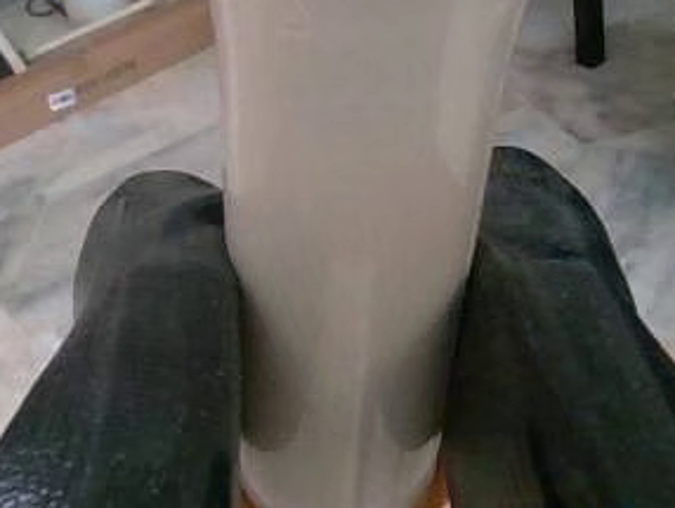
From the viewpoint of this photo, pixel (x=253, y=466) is 4 in away.
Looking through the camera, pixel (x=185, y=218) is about 3 in away.
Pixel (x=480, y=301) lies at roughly 3 in from the camera.
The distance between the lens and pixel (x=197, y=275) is 3 in.
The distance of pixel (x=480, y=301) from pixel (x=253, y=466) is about 1 in.
